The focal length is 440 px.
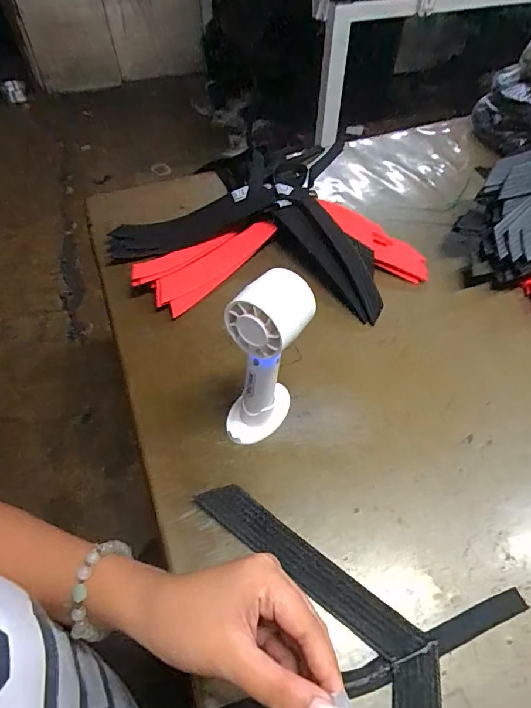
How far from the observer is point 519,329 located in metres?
0.491

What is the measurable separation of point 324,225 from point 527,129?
368mm

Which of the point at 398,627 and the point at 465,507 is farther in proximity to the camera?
the point at 465,507

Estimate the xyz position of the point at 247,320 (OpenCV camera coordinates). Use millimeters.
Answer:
(-13, -24, 311)

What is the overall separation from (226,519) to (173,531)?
4.5 centimetres

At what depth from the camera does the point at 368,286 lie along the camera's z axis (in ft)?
1.698

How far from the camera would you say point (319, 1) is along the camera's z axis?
116.0cm

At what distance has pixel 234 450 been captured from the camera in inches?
15.95

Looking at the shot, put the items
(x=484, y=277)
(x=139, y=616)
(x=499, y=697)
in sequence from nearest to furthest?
1. (x=139, y=616)
2. (x=499, y=697)
3. (x=484, y=277)

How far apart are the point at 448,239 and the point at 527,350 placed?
18.1cm

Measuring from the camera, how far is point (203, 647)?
0.236m

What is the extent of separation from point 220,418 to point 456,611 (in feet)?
0.806

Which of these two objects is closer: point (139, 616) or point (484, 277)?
point (139, 616)

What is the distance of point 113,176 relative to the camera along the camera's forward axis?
610 mm

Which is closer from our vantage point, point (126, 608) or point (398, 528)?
point (126, 608)

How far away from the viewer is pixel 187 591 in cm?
25.1

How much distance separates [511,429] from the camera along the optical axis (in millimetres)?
421

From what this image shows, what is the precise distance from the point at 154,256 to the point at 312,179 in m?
0.260

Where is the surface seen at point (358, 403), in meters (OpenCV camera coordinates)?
(0.092, 0.049, 0.438)

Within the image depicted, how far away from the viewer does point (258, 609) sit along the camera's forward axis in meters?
0.239

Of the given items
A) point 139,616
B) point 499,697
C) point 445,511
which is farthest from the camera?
point 445,511

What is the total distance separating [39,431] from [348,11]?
4.647 feet

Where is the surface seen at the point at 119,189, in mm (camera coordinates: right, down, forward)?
(-208, -235, 632)
